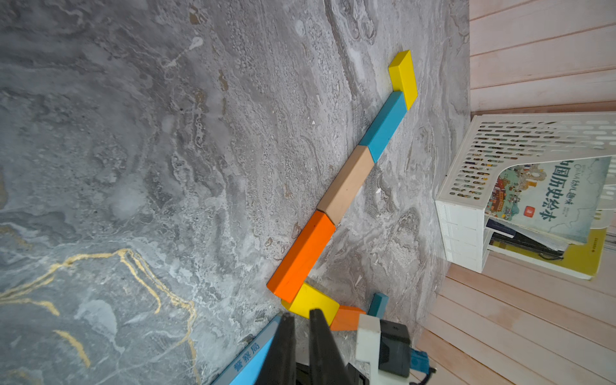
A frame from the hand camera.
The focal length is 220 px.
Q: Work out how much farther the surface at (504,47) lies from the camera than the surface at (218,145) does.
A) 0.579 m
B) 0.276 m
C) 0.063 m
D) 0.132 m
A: B) 0.276 m
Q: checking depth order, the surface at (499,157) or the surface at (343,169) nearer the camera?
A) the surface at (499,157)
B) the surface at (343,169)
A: B) the surface at (343,169)
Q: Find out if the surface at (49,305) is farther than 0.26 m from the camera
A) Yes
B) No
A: B) No
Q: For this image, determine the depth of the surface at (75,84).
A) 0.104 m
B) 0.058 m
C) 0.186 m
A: A) 0.104 m
